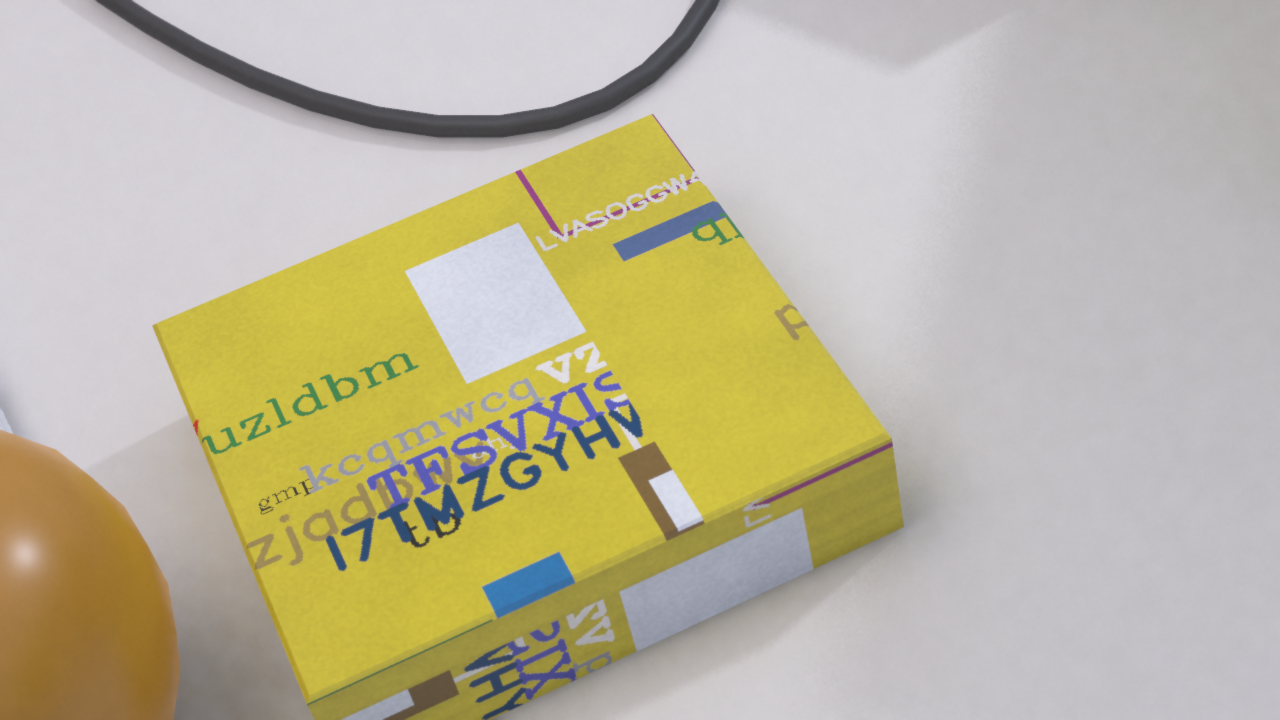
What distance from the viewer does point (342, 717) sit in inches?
12.09

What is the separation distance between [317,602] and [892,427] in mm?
93

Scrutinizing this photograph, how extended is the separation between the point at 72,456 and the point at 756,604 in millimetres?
122

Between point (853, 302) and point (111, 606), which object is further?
point (853, 302)

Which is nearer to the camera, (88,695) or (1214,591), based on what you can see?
(88,695)

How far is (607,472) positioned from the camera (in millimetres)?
321

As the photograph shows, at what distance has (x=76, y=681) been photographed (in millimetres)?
283

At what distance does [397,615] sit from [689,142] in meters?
0.12

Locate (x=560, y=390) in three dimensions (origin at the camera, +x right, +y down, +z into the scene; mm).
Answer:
(-12, 5, 334)

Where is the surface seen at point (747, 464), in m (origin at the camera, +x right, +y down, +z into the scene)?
(0.015, 0.015, 0.317)

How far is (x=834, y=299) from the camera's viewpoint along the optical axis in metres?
0.37

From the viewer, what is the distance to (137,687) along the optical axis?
0.29m

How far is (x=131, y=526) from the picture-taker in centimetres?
30.6

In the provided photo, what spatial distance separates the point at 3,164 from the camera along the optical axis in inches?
16.93

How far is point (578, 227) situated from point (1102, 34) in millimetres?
109

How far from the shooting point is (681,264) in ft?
1.14

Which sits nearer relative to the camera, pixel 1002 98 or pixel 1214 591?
pixel 1214 591
